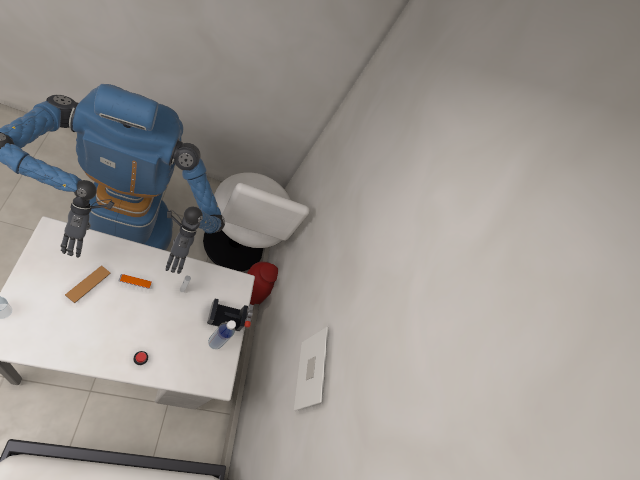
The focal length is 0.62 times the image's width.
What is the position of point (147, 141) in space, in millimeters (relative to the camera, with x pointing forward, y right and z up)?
(1660, -704, 402)

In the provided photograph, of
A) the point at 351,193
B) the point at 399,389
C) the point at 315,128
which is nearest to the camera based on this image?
the point at 399,389

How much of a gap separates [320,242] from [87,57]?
169.6 cm

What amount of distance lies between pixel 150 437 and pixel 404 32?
2381 mm

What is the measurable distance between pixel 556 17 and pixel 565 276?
630 mm

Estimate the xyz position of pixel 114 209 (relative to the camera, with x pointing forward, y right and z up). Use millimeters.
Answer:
(2139, -1080, 160)

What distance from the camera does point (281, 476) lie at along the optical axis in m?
1.563

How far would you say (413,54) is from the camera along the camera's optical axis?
5.360ft

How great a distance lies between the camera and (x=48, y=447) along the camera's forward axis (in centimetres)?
168.3

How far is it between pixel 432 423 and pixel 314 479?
2.015 ft

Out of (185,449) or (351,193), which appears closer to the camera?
(351,193)

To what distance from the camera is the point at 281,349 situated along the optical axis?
2022 mm

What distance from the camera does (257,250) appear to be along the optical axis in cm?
292.7

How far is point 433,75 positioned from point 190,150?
1.020 meters

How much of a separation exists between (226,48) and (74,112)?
896 millimetres

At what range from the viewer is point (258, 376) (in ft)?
7.355

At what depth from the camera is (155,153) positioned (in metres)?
1.723

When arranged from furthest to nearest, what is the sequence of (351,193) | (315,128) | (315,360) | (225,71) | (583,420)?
(315,128), (225,71), (351,193), (315,360), (583,420)

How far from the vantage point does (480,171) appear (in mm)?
1024

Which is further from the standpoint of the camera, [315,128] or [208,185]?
[315,128]

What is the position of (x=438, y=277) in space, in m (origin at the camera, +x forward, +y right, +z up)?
(1.049, 0.306, -0.097)

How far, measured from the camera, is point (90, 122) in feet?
5.279
